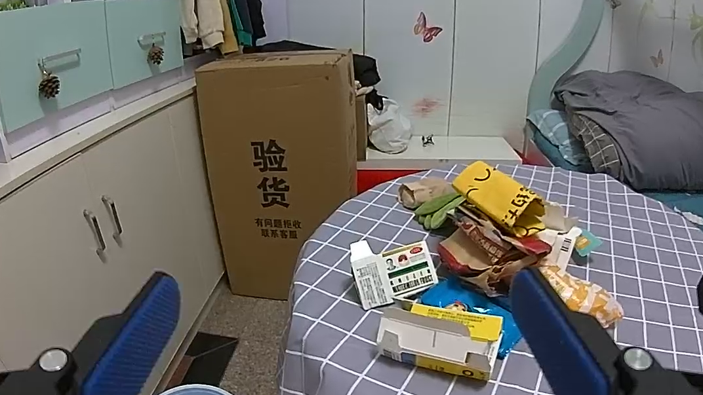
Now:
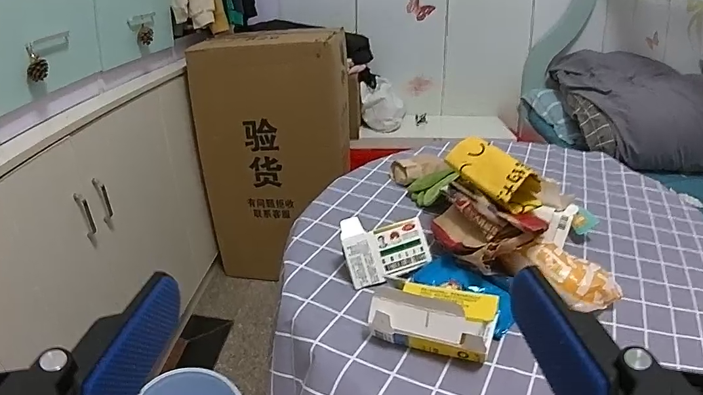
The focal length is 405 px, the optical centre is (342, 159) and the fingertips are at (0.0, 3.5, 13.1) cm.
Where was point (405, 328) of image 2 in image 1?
[412, 347]
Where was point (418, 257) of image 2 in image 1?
[425, 279]
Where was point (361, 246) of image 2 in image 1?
[370, 268]
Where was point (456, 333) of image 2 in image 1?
[462, 352]
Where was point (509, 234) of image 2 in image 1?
[514, 257]
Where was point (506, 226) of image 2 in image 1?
[510, 249]
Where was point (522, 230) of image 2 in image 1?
[526, 253]
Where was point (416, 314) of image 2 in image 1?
[423, 334]
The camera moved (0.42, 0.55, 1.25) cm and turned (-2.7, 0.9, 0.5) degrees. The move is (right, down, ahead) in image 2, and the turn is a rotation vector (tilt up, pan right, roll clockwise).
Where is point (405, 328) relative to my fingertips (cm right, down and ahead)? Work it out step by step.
Match in image 1: (412, 347)
Lens distortion: too large to triangulate
Estimated depth: about 28.0 cm
Right of the camera: about 4.6 cm
Down from the camera: about 12.5 cm
Offset = (right, down, depth) - fingertips = (4.6, 12.5, 28.0) - (0.0, 3.5, 13.1) = (4.6, 9.0, 14.9) cm
Between the fingers? no
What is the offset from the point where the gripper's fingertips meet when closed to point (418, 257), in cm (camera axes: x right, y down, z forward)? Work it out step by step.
Match in image 1: (425, 279)
Lens distortion: small
Without the rotation = (425, 279) rotated by (2.7, -0.9, -0.5) degrees = (418, 257)
Disparity in x = 418 - 418 = 0 px, too small to triangulate
Estimated depth: about 36.7 cm
Right of the camera: about 7.1 cm
Down from the camera: about 9.1 cm
Offset = (right, down, depth) - fingertips = (7.1, 9.1, 36.7) - (0.0, 3.5, 13.1) = (7.1, 5.6, 23.6) cm
Between the fingers? no
